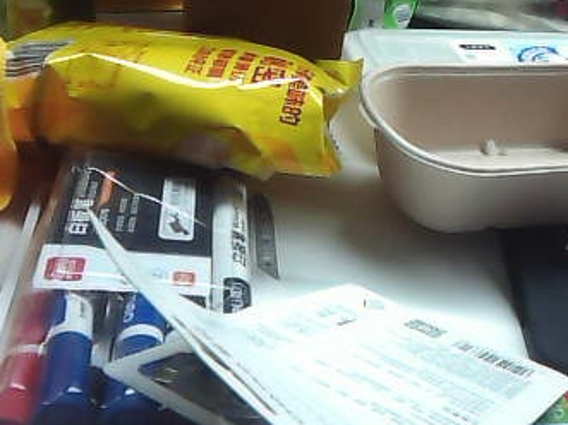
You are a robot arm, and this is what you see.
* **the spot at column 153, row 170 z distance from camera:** 35 centimeters.
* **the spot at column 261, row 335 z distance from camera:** 26 centimeters.
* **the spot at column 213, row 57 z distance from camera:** 37 centimeters.
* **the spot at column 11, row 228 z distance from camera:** 36 centimeters.
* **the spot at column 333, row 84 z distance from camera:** 37 centimeters.
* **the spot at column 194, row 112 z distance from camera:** 33 centimeters.
